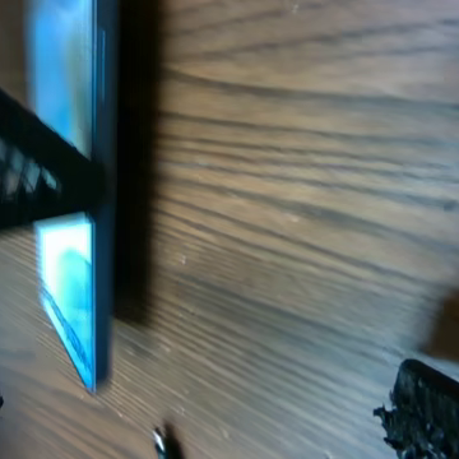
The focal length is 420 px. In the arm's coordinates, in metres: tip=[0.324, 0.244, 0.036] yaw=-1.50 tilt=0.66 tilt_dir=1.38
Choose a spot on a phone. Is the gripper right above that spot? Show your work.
Phone: at (73, 24)
Where the gripper would land: (282, 308)
Error right in the picture ≈ -0.078 m
Error up in the picture ≈ 0.089 m
Picture right, in the arm's axes = (cos(yaw), sin(yaw)) = (cos(-1.50), sin(-1.50)) = (0.071, -0.997)
Picture up, in the arm's axes = (-sin(yaw), cos(yaw)) = (0.997, 0.071)
Move = error right · picture right + error up · picture up = -0.078 · (0.071, -0.997) + 0.089 · (0.997, 0.071) = (0.083, 0.084) m
Target = tip + move = (0.324, 0.244) + (0.083, 0.084) = (0.407, 0.328) m
Length of the move = √(0.083² + 0.084²) = 0.118 m
Lined up (within 0.02 m)? 0.118 ≥ 0.02, so no
